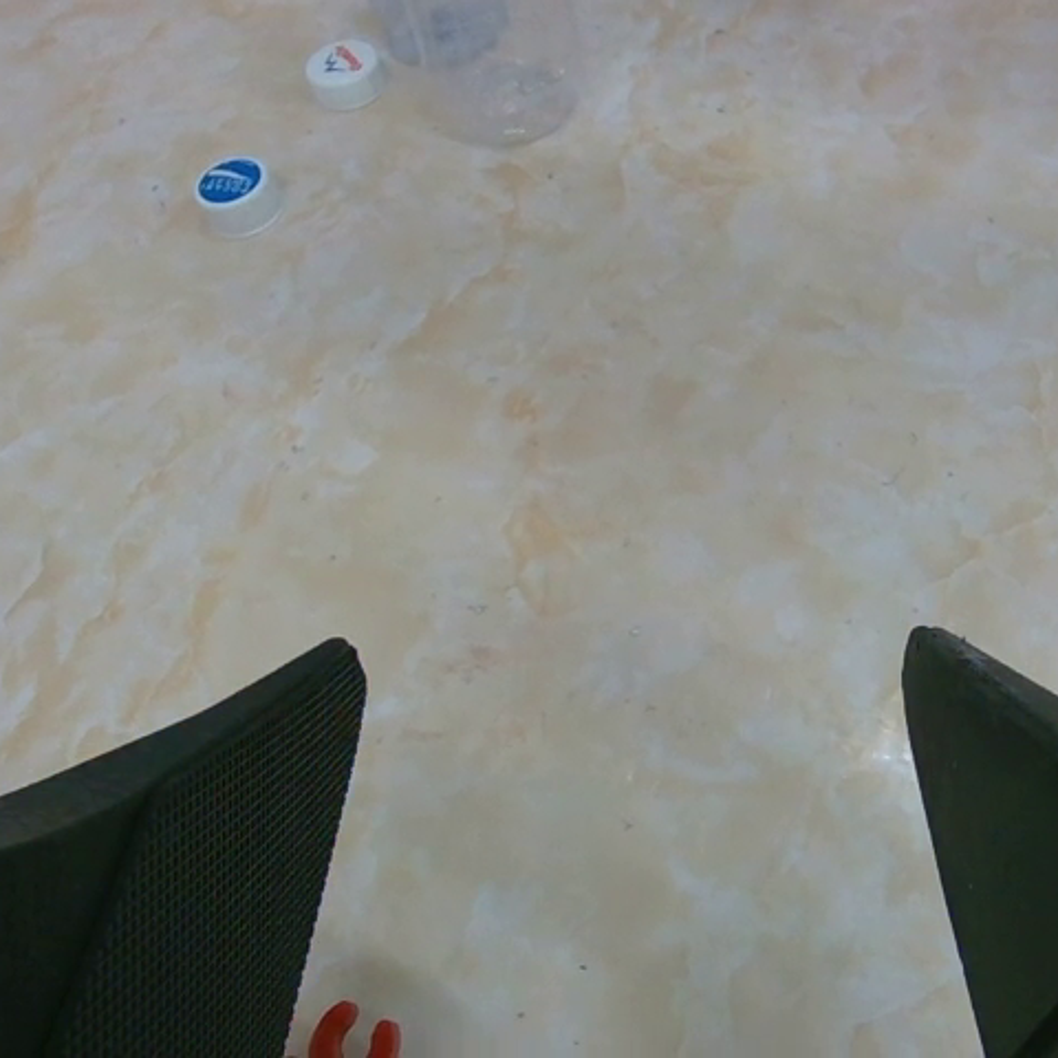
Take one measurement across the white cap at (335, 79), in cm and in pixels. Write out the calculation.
True size ≈ 3.0 cm
Edges: (311, 89), (379, 62)
Size in the image = √((379 - 311)² + (89 - 62)²) = 73 px
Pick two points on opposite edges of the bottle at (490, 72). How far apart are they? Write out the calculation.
True size ≈ 7.5 cm
Edges: (406, 72), (576, 72)
Size in the image = 576 - 406 = 170 px
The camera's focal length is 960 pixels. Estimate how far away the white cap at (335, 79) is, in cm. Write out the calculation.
Distance = focal length · true size / size in the image = 960 · 3.0 / 73 = 39.5 cm
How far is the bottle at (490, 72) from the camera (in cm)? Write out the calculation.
Distance = focal length · true size / size in the image = 960 · 7.5 / 170 = 42.4 cm
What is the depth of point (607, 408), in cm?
30.4
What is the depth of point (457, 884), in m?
0.234
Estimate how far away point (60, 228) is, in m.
0.378
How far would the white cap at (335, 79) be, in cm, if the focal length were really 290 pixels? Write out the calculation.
Distance = focal length · true size / size in the image = 290 · 3.0 / 73 = 11.9 cm
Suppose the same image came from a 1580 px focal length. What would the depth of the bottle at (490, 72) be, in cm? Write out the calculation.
Distance = focal length · true size / size in the image = 1580 · 7.5 / 170 = 69.7 cm
